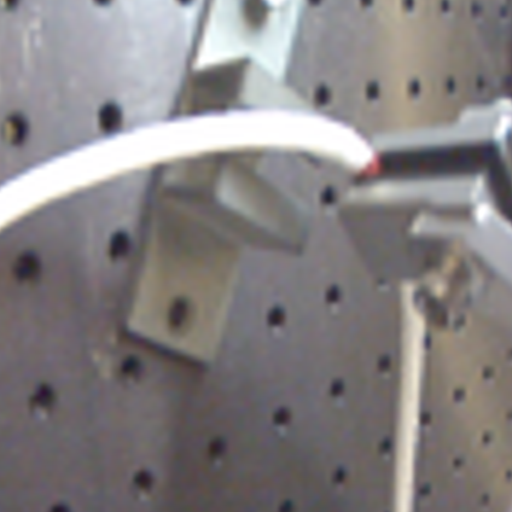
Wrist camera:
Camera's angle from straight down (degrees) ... 39
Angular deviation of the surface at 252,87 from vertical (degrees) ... 87
